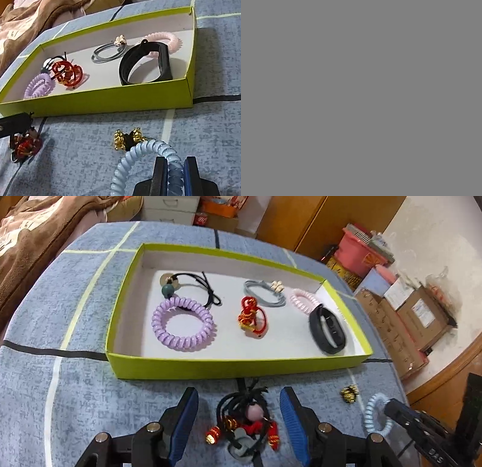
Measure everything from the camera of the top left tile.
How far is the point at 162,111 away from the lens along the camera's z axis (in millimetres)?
187

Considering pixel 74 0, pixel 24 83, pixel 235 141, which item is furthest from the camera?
pixel 74 0

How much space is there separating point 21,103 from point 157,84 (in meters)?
0.171

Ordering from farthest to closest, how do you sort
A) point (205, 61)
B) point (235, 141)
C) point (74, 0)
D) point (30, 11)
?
point (30, 11) > point (74, 0) > point (205, 61) > point (235, 141)

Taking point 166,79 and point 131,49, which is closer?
point 166,79

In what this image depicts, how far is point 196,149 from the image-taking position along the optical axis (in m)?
0.147

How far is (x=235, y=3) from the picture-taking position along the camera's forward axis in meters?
0.284

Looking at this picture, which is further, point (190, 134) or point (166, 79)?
point (166, 79)

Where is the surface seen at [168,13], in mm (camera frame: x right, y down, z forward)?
(60, -115, 269)

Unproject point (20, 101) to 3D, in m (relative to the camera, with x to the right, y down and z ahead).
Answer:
(-0.122, 0.002, 0.242)

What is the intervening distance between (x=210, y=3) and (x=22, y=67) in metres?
0.329

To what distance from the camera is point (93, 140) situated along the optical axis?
19.6 centimetres

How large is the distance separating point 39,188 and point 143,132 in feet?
0.369

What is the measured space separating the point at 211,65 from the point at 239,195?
136 mm

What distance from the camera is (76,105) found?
21.6 centimetres

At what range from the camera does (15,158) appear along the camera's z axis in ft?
0.716

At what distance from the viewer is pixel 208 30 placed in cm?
25.3

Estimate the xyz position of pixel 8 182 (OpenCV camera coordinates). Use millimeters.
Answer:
(-130, 87, 203)

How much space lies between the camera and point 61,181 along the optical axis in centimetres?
17.8

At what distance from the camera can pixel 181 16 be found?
0.869ft

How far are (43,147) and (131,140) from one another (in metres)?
0.106

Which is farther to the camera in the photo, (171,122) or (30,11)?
(30,11)

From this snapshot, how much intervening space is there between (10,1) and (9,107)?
7.912 feet
